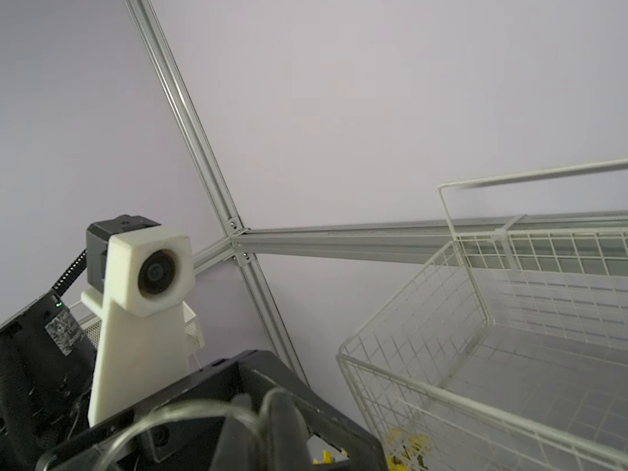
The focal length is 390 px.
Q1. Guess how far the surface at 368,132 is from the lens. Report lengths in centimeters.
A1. 40.2 cm

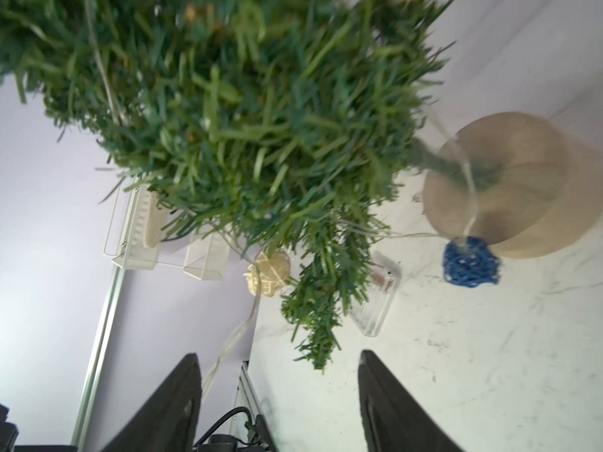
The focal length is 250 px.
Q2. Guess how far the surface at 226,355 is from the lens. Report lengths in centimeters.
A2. 74.3 cm

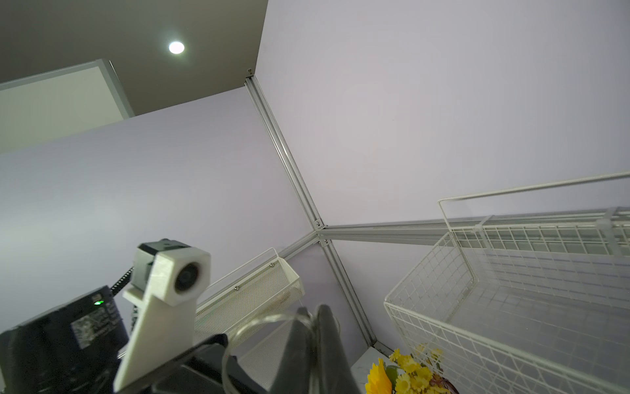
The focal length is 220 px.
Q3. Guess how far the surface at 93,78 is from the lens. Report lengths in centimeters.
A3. 72.4 cm

